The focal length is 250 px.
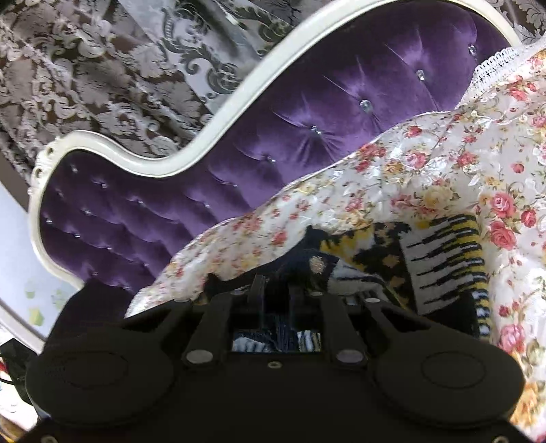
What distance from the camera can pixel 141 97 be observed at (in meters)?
0.46

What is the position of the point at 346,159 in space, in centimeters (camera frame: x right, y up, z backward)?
(10.0, 9.3, -34.7)

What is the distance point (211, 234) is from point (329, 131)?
0.29 metres

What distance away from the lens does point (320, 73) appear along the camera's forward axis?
0.30m

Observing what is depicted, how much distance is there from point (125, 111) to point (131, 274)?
43.3 centimetres

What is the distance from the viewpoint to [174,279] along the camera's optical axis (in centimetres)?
44.2

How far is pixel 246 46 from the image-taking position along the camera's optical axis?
318mm

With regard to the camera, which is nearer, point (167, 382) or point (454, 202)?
point (167, 382)

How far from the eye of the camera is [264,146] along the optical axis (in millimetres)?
390

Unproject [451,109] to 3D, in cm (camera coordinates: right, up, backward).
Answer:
(23.3, 15.4, -25.5)

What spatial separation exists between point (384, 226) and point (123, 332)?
19.9cm

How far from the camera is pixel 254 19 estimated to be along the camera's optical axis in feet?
0.81

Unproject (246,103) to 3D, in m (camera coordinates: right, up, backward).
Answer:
(-0.049, 0.196, -0.375)

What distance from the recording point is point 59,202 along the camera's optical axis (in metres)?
0.53

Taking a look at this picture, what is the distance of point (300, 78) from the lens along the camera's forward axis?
1.033 feet

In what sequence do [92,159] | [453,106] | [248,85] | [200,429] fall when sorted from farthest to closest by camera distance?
[92,159] > [248,85] > [453,106] > [200,429]

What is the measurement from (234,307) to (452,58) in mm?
373

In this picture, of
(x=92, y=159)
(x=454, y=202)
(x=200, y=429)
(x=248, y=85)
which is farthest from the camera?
(x=92, y=159)

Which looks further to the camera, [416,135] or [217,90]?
[217,90]

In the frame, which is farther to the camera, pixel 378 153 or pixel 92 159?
pixel 92 159

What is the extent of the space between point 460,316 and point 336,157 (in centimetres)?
29.2

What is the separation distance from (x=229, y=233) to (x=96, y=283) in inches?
19.44

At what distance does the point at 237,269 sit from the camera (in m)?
0.33
